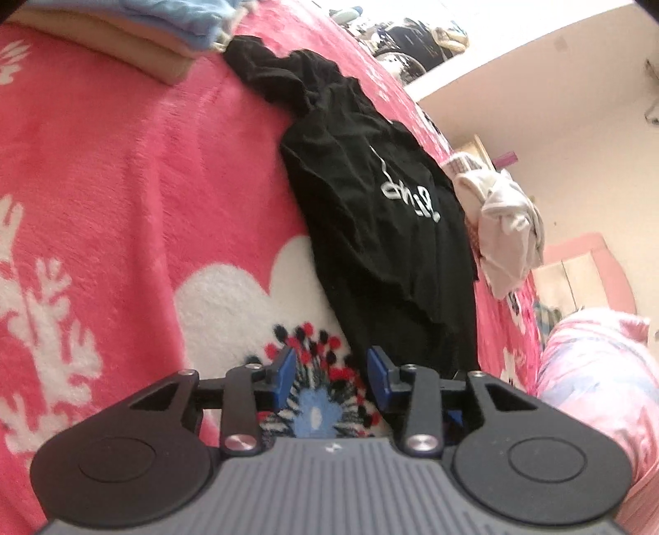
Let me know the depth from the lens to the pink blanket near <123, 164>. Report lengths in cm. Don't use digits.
fourteen centimetres

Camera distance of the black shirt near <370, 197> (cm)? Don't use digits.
thirty-two centimetres

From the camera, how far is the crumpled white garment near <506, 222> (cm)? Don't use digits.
sixty-one centimetres

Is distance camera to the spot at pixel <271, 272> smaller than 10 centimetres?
nope

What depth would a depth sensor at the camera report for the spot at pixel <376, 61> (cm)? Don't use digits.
sixty-five centimetres

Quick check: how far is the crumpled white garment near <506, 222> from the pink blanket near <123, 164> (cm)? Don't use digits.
seventy centimetres

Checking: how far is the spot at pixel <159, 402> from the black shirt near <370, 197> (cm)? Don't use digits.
twenty-nine centimetres

